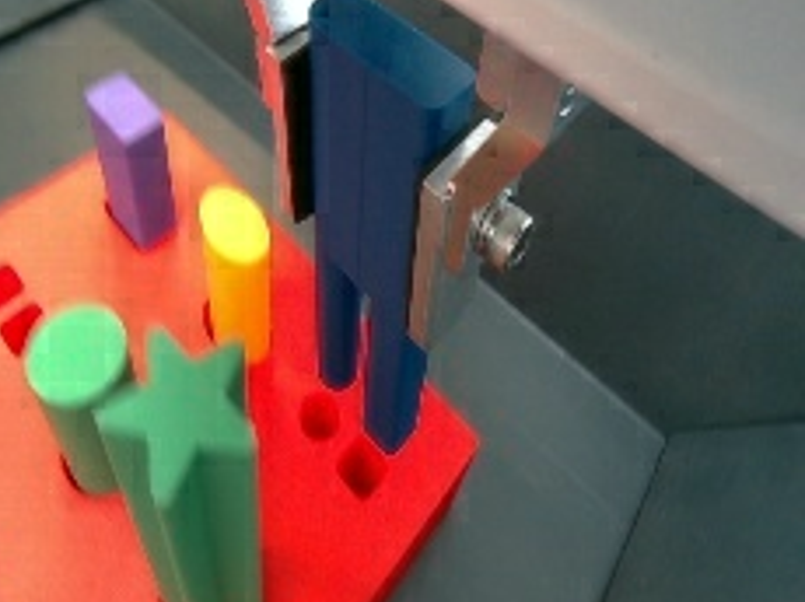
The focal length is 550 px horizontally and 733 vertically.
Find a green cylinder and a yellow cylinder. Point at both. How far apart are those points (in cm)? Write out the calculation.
Green cylinder: at (78, 358), depth: about 18.1 cm
Yellow cylinder: at (232, 229), depth: about 21.5 cm
Difference across the image: about 5.9 cm
Depth difference = 21.5 - 18.1 = 3.4 cm
Distance = sqrt(difference across the image^2 + depth difference^2) = sqrt(5.9^2 + 3.4^2) = 6.8 cm
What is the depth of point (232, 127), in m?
0.398
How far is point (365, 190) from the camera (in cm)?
13.3
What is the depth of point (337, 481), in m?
0.228
